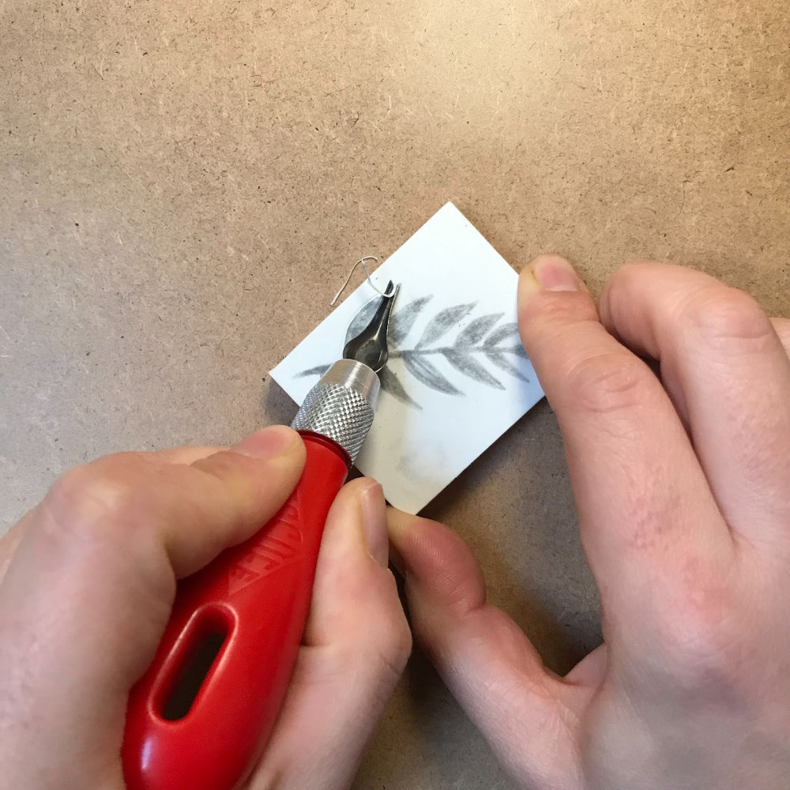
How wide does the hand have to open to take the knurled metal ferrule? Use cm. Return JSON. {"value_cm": 1.4}
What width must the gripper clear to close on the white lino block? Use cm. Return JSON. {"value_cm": 5.5}
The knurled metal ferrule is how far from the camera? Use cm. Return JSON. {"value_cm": 17.8}
